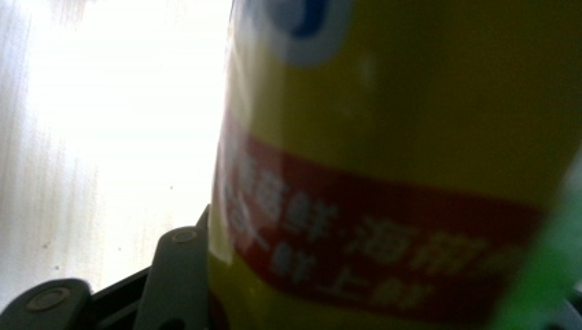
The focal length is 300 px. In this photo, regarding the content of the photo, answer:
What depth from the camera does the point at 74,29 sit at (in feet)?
0.511

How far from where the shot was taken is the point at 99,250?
19.0 centimetres

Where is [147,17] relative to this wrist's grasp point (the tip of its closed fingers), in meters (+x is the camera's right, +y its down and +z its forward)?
(-0.103, -0.104, 0.084)

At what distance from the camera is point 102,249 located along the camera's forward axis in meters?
0.192

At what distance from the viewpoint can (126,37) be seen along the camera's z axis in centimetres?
18.5

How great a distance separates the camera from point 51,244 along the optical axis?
6.38 inches

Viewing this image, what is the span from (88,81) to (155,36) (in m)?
0.060

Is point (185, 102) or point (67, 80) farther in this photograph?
point (185, 102)

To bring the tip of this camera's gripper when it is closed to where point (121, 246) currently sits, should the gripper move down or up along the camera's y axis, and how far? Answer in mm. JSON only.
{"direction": "down", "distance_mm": 50}

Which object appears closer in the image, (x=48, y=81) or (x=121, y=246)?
(x=48, y=81)

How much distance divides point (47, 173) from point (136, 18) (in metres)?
0.107

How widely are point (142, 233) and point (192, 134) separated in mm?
89

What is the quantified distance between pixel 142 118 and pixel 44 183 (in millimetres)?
70

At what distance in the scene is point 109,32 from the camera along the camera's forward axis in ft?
0.567

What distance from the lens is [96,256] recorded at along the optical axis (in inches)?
7.46

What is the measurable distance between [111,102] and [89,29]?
41 mm

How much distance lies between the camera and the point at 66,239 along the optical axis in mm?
169

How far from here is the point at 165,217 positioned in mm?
239

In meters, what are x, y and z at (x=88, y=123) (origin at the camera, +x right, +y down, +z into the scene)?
(-0.116, -0.024, 0.170)

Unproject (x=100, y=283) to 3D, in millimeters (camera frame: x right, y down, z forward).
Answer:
(-125, 79, 196)

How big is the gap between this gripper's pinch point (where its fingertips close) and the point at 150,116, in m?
0.151

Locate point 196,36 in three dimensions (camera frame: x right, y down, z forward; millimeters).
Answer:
(-77, -105, 244)

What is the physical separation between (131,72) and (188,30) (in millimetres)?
67

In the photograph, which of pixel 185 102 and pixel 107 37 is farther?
pixel 185 102
